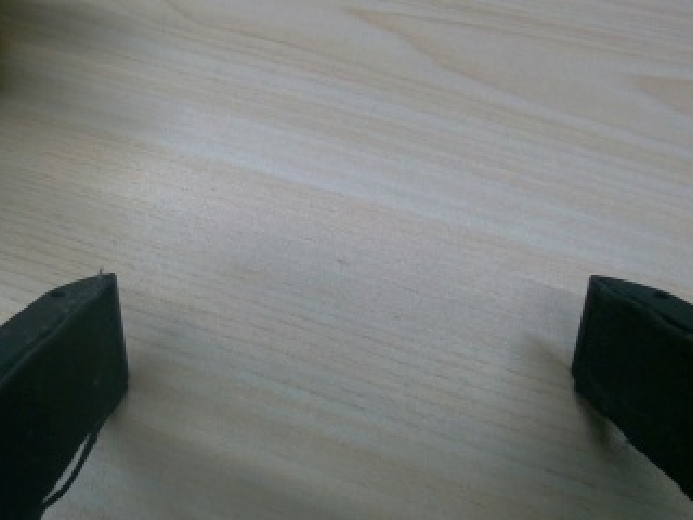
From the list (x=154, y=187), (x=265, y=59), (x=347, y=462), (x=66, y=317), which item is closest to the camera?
(x=66, y=317)

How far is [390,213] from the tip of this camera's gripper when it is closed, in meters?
0.02

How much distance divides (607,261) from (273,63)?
10.4cm

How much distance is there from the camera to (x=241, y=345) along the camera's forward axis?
99 mm

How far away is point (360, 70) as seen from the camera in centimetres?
13.9

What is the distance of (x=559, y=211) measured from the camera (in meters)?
0.12

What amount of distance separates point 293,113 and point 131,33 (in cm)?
6.1

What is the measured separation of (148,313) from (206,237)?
2.2cm

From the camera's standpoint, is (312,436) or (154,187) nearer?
(312,436)

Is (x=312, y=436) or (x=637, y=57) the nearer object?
(x=312, y=436)

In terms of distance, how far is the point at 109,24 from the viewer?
0.466ft

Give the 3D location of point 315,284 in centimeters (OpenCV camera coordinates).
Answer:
(-0.7, 0.6, 10.7)

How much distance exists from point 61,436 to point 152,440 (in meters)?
0.03

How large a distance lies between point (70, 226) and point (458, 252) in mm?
93

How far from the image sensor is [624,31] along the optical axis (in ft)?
0.51

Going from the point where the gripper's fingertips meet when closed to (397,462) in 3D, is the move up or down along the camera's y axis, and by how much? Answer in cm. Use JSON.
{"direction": "down", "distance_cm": 3.3}

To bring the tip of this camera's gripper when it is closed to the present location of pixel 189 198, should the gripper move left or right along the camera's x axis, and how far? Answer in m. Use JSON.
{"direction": "left", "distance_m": 0.038}

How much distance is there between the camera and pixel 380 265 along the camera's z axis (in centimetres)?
11.0

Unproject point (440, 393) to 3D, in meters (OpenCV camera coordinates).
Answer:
(0.019, 0.027, 0.098)

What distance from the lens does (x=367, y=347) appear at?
0.10 metres

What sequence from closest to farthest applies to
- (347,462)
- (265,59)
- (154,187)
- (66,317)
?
(66,317) < (347,462) < (154,187) < (265,59)

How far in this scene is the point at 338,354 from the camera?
10.0 centimetres

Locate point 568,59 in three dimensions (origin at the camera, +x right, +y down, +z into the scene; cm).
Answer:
(6.7, -6.1, 14.8)

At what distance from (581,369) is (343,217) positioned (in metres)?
0.06

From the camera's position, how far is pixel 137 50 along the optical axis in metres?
0.14

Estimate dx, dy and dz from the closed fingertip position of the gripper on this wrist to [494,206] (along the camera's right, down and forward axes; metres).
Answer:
(0.037, -0.020, 0.008)

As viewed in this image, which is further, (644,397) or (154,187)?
(154,187)
